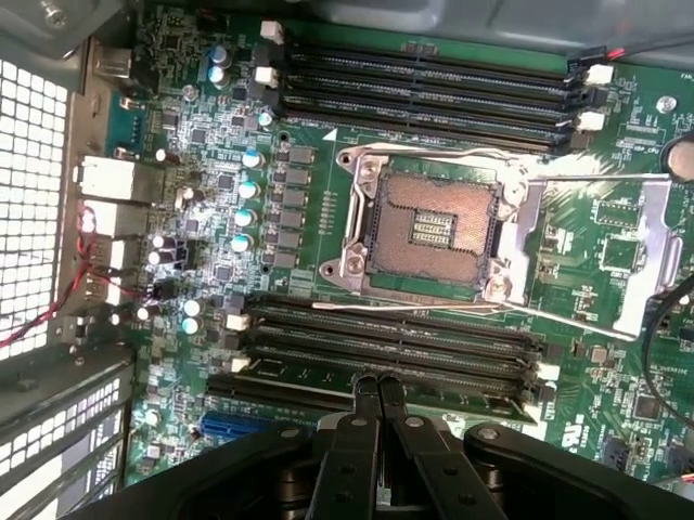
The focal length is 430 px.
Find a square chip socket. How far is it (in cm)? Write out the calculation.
Pixel: (428, 230)
Edge pixels: (372, 218), (491, 238)
Size in the image = √((491 - 372)² + (238 - 218)²) = 121 px
Actual size ≈ 5.9 cm
Distance = focal length × actual size / size in the image = 430 × 5.9 / 121 = 21.0 cm
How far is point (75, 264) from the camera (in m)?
0.195
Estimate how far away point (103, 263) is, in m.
0.206
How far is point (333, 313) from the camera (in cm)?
21.1
